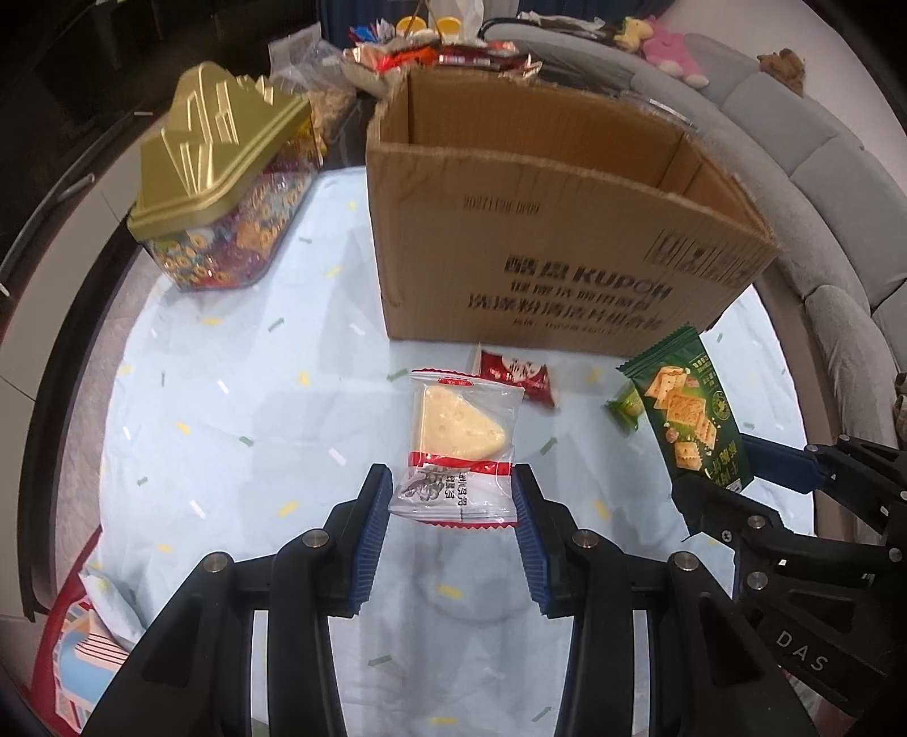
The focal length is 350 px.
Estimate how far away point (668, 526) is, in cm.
20.2
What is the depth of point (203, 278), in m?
0.246
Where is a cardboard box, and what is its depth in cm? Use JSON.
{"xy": [537, 216], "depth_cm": 13.7}
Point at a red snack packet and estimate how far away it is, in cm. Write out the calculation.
Position in the image: (527, 375)
Edge pixels: (475, 360), (551, 386)
Size in pixels = √((551 - 475)² + (386 - 360)²) = 80 px
True size ≈ 5.3 cm
Distance = focal length × true size / size in pixels = 350 × 5.3 / 80 = 23.2 cm
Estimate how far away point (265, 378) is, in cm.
23.0
